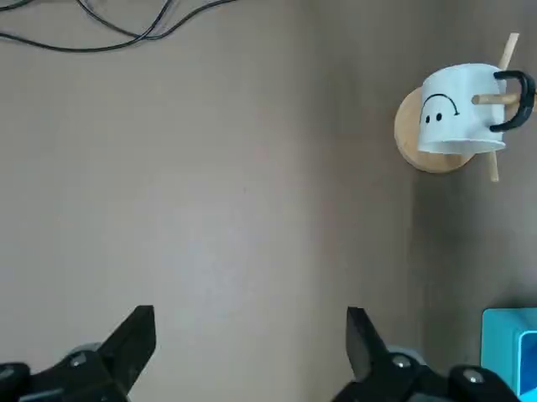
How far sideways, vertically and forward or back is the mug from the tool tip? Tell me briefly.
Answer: 8.3 in right, 4.4 in up and 8.8 in forward.
